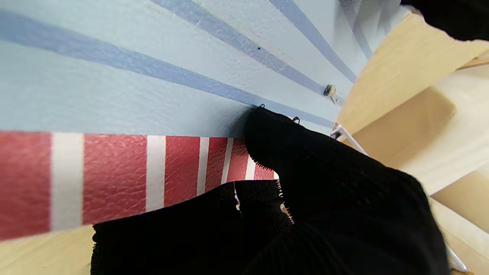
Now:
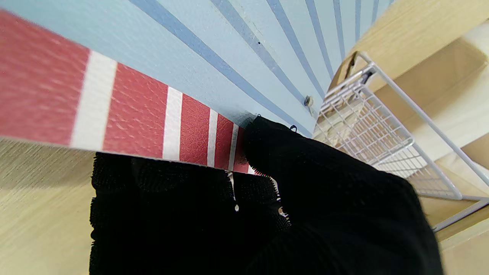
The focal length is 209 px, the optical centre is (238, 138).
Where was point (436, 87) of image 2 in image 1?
[409, 132]
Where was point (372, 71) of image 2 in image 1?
[339, 132]
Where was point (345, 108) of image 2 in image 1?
hidden
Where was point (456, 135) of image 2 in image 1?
[430, 179]
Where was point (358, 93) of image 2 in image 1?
hidden
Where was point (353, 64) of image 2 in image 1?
hidden
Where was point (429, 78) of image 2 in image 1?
[403, 124]
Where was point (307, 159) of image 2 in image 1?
on the gripper
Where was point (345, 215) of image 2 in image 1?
on the gripper
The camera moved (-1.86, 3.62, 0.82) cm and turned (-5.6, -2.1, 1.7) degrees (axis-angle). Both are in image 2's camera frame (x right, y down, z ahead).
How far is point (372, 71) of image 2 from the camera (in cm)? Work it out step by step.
Same point in image 1: (339, 132)
Lens distortion: small
Without the rotation = (339, 132) rotated by (5.6, 2.1, -1.7) degrees = (349, 108)
Disparity in y = 108 − 71 = 37 px
Pixels from centre = 108 − 138 = -30 px
Depth = (focal length × move down − pixels from centre × move ahead) / disparity = (209 × 3.62 − (-30) × 0.82) / 37 = (756.58 − (-24.6)) / 37 = 781.18 / 37 = 21.1 cm
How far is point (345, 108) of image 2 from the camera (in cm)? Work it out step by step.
Same point in image 1: hidden, so can't triangulate
Depth by eye ≈ 23.1 cm
